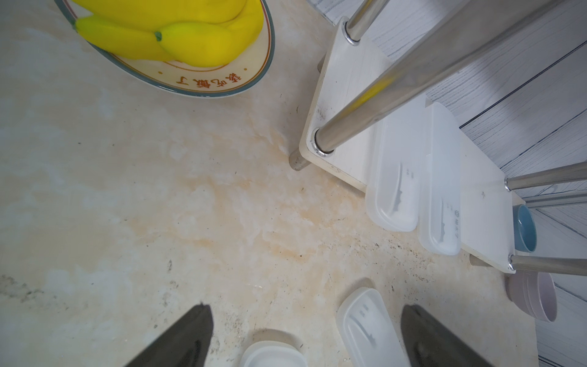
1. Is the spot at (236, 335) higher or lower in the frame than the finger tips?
Lower.
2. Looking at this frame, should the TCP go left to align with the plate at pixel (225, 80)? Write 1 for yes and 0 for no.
1
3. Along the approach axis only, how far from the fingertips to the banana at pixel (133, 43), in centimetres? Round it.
14 cm.
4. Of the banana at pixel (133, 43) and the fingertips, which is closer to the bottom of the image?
The fingertips.
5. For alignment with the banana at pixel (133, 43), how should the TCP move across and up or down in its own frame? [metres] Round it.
0.13 m left, 0.11 m up.
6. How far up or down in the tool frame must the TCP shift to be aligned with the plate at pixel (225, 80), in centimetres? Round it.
9 cm up.
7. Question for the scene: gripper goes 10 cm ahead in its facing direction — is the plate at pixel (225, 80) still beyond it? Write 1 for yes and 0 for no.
1
